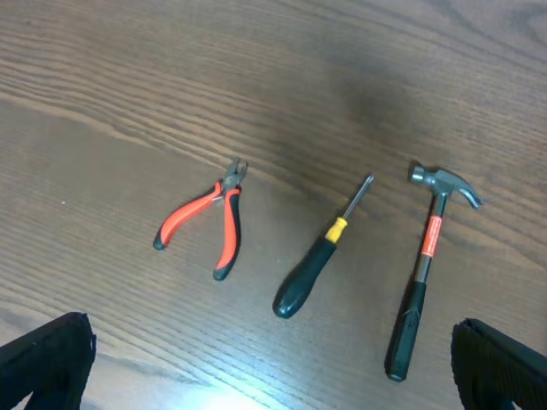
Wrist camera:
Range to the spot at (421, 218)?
0.335 m.
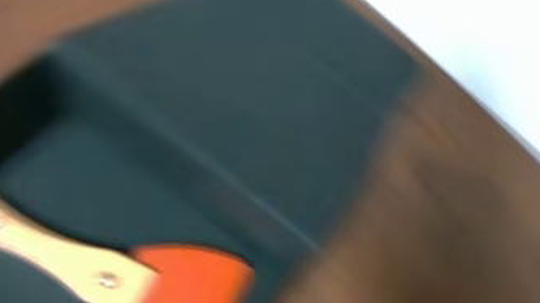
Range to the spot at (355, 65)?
0.471 m.
